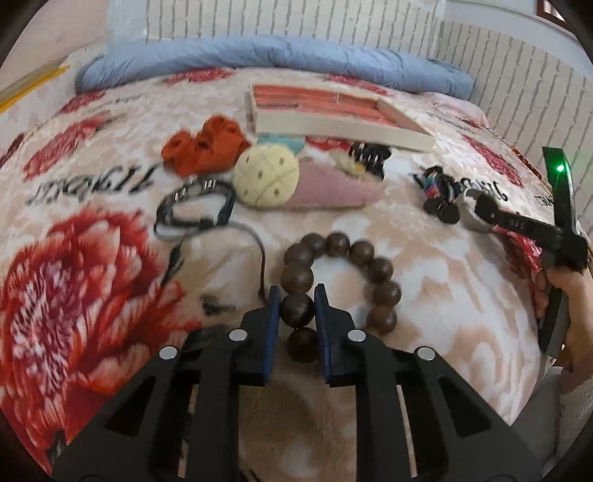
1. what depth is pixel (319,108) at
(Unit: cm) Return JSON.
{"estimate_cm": 40.5}
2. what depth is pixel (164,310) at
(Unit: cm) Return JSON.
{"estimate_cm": 11.8}
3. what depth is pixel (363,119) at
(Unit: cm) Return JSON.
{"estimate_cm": 40.6}
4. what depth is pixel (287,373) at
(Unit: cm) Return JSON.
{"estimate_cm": 10.4}
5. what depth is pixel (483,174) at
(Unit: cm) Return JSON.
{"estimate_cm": 36.0}
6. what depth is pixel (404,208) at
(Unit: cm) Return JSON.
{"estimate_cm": 21.9}
